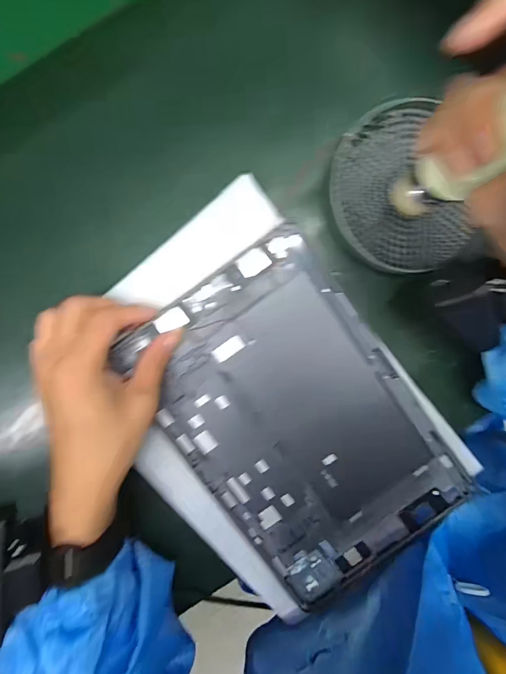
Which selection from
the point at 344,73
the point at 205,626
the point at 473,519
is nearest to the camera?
the point at 344,73

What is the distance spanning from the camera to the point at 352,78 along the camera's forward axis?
281 mm

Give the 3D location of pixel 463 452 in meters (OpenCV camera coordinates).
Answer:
(0.165, 0.090, 0.289)

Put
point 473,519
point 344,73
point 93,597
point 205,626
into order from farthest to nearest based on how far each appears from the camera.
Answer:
point 205,626 → point 473,519 → point 344,73 → point 93,597

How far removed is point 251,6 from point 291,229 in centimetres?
16.2

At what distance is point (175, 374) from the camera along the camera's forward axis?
0.880 feet

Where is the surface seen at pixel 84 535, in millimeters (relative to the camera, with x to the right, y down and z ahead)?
(-101, 119, 221)

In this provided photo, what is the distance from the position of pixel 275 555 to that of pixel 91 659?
134 millimetres

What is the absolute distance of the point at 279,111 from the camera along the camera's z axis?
294mm

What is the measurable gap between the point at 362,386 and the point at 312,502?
98 millimetres

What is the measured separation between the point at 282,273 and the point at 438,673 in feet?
0.78

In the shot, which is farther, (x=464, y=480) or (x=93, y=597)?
(x=464, y=480)

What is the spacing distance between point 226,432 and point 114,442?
0.09m

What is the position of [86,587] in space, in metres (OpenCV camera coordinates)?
(-0.101, 0.152, 0.224)

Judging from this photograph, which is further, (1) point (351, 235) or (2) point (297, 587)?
(2) point (297, 587)

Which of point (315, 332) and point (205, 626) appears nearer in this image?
point (315, 332)

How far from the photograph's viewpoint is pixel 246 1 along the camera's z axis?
0.863 feet

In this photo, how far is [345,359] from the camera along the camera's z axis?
275 mm

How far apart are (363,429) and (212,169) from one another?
240 mm

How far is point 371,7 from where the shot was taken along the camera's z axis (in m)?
0.26

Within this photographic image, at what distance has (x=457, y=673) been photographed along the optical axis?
0.18 m

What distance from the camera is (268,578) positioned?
289mm

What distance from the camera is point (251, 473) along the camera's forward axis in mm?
284
